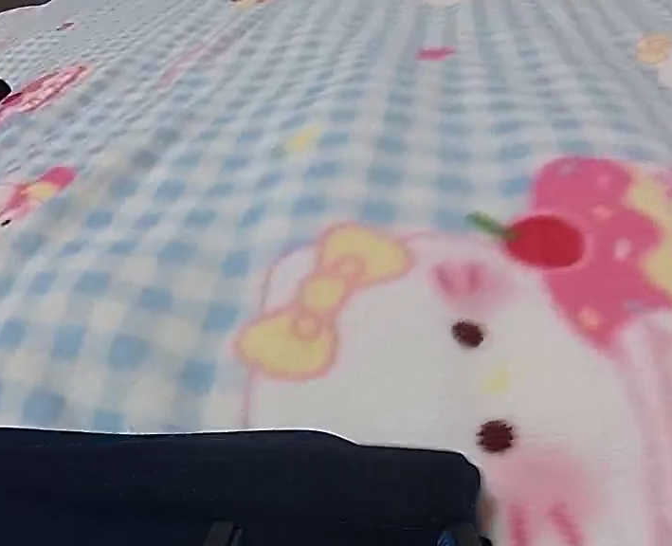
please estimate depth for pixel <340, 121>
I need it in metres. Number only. 0.308
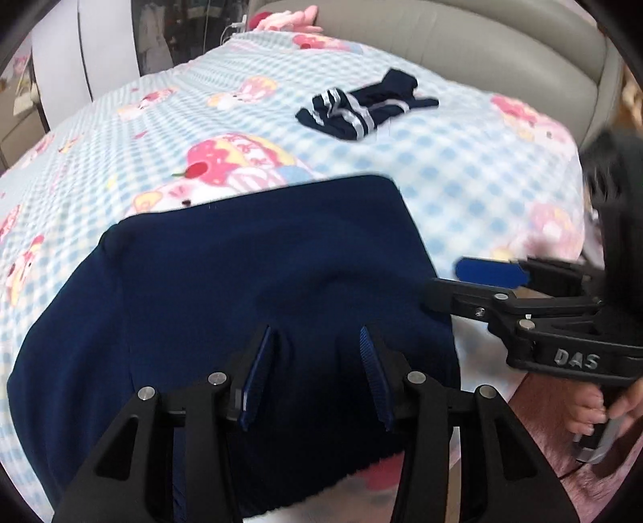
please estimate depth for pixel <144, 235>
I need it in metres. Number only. 0.175
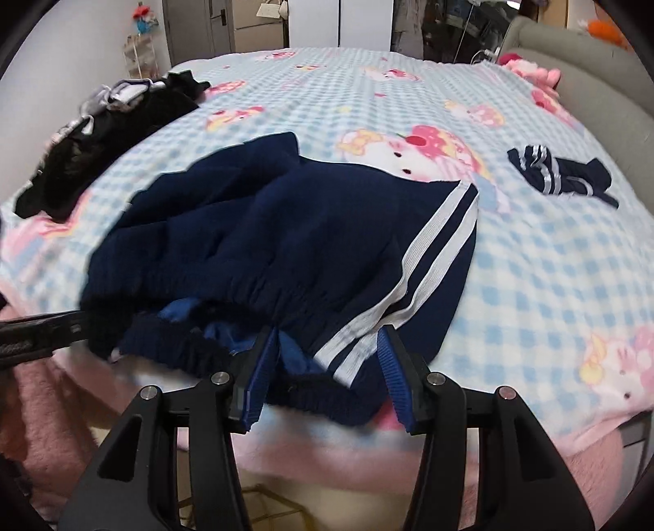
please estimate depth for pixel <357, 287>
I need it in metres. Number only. 0.128
